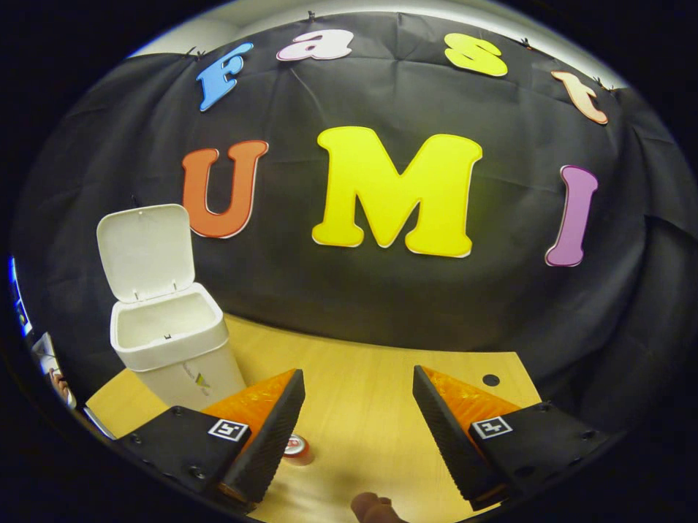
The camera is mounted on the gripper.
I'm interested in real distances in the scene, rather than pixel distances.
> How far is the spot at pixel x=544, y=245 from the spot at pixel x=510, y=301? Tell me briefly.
Looks like 18 centimetres.
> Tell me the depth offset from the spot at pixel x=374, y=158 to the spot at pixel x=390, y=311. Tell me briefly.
About 11 centimetres further away.
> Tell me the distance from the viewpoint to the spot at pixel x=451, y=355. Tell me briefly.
About 59 centimetres.
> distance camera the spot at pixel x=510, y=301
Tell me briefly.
Roughly 48 centimetres from the viewpoint.
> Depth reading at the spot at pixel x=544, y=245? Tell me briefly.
41 centimetres or so.
